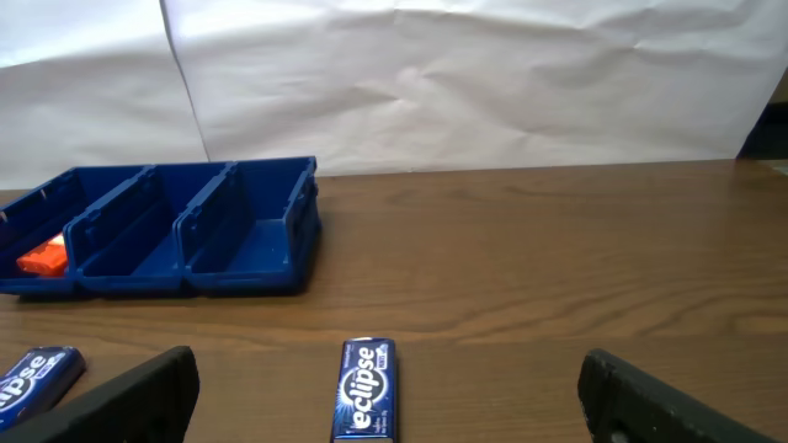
[INFO] forward distance from the fingertips along the approach axis to the blue tray at (206,227): 26 cm
[INFO] left/right shift for the dark blue candy pack at (365,410): 2 cm to the left
[INFO] the dark blue candy pack at (365,410) ahead of fingertips along the gripper's axis: 9 cm
